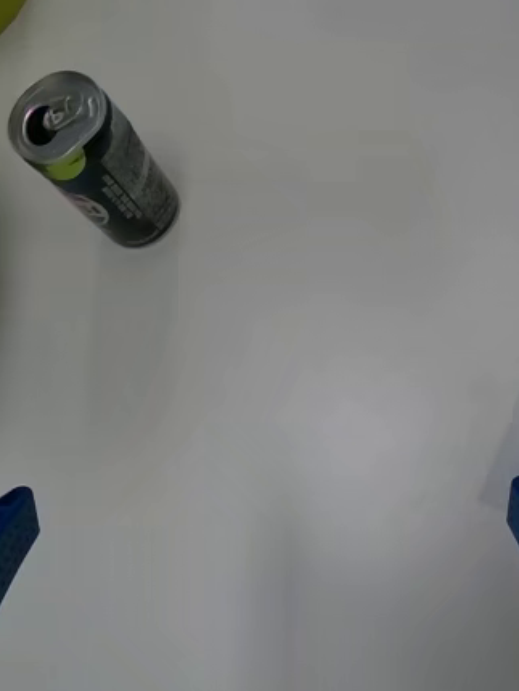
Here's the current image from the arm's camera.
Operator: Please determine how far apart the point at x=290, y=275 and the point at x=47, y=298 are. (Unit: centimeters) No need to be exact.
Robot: Close to 16 cm.
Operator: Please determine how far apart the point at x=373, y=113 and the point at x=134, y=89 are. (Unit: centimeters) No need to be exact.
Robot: Close to 17 cm.
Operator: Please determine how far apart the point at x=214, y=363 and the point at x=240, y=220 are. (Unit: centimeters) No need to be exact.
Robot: Close to 9 cm.
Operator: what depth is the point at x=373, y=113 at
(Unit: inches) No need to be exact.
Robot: Somewhere near 15 in.
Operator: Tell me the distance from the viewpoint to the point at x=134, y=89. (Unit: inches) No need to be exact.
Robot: It's roughly 17 in from the lens.
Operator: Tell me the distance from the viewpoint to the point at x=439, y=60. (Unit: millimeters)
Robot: The point at x=439, y=60 sits about 382 mm away.
